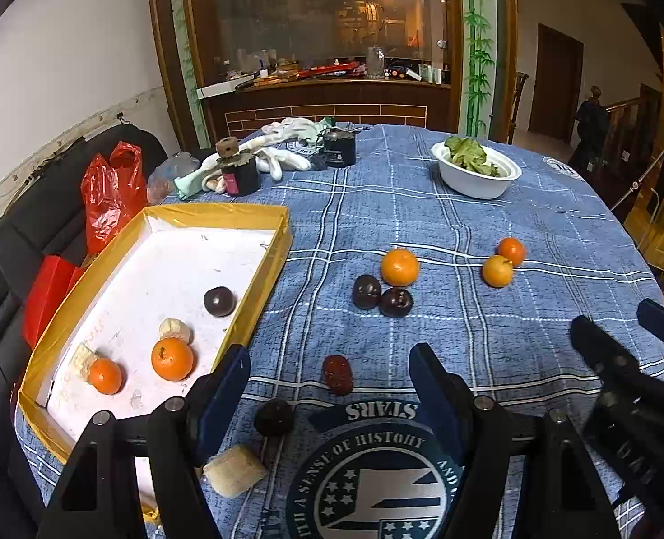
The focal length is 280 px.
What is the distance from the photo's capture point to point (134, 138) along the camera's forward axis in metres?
0.998

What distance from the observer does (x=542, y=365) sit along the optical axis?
0.178 metres

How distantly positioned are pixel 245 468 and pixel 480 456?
0.141m

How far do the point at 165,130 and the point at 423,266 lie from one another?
1.825m

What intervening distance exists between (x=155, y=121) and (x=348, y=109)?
121.5 cm

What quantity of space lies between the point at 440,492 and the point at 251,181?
1.426ft

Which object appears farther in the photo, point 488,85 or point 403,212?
point 488,85

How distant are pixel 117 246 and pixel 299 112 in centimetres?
106.6

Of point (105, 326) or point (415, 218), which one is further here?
point (415, 218)

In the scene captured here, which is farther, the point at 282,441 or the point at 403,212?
the point at 403,212

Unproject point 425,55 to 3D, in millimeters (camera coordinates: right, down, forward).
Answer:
(428, -975, 932)

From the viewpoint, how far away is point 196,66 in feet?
3.334

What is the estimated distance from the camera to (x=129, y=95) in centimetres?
105.5

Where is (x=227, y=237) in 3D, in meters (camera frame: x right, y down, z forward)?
(-0.129, -0.039, 0.324)

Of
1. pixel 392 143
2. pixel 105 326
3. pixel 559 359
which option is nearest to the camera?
pixel 559 359

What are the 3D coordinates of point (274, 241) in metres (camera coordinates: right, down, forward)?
(-0.054, -0.027, 0.255)

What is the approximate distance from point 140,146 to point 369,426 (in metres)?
1.493

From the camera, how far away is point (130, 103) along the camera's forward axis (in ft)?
3.543

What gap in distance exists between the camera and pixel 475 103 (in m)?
1.028

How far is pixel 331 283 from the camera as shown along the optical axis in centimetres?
24.9

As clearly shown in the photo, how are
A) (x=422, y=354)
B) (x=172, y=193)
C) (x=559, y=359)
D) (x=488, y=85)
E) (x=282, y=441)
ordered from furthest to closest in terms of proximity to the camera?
(x=488, y=85), (x=172, y=193), (x=559, y=359), (x=282, y=441), (x=422, y=354)

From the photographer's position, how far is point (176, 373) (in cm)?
17.8

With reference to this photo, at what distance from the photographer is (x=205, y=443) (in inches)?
2.44
